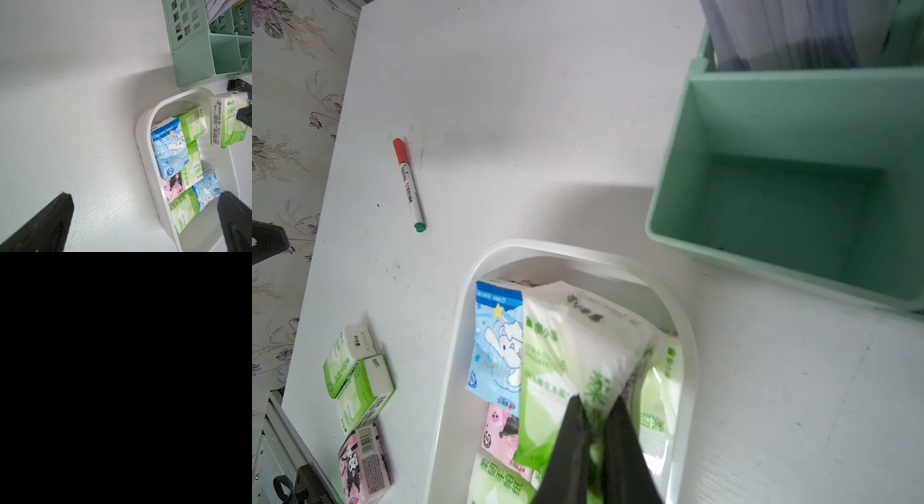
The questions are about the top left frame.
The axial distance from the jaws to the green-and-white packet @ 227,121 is 12.5 cm.
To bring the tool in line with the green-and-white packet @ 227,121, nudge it right.
